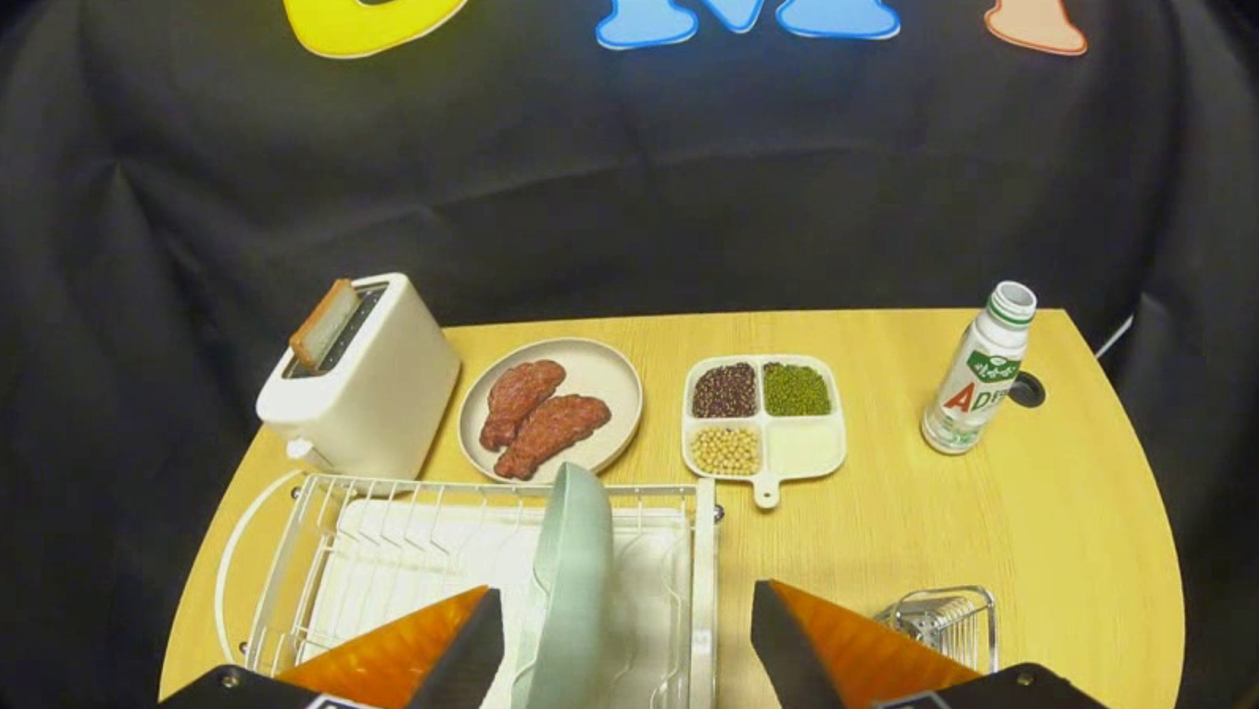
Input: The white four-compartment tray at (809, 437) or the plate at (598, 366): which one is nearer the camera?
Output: the white four-compartment tray
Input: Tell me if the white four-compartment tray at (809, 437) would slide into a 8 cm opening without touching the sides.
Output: no
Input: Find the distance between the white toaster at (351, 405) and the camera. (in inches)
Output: around 16.4 in
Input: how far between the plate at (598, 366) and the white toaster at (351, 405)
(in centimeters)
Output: around 27.1 cm
